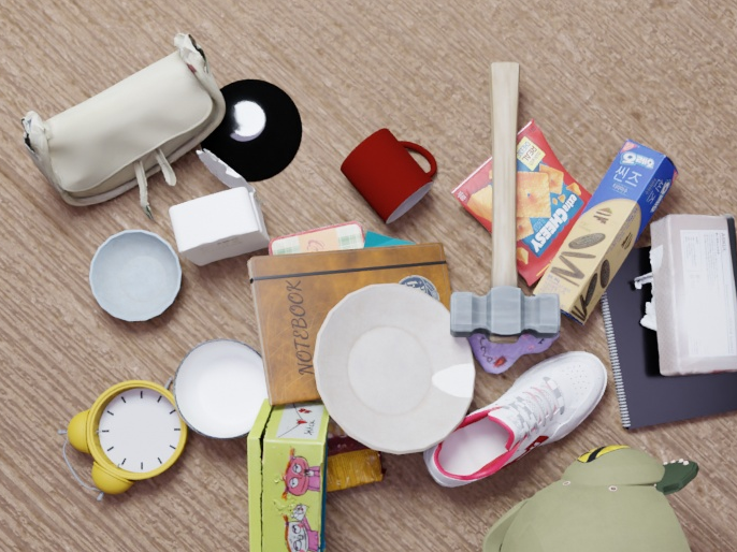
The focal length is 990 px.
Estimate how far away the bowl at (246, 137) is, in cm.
115.1
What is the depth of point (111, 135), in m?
1.018
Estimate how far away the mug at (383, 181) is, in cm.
114.4
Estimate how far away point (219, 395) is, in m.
1.103
